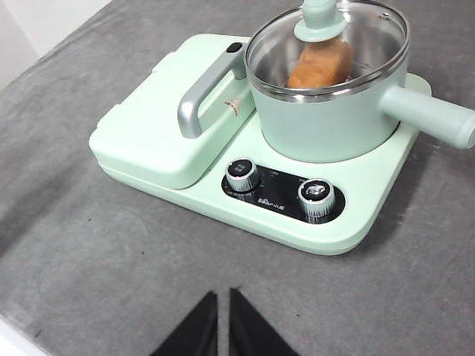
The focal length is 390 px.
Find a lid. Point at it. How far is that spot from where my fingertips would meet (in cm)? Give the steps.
Where the fingertips would meet: at (224, 304), depth ≈ 12.3 cm
Lid: at (377, 30), depth ≈ 39.8 cm
Forward = object depth - fingertip depth = 39.8 - 12.3 = 27.5 cm
Right of the fingertips ≈ 15.5 cm
Down from the fingertips ≈ -20.9 cm
Total distance = sqrt(forward^2 + right^2 + down^2) = sqrt(27.5^2 + 15.5^2 + (-20.9)^2) = 37.9 cm
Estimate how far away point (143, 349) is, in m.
0.40
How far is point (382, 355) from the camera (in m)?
0.34
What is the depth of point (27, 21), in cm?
140.2
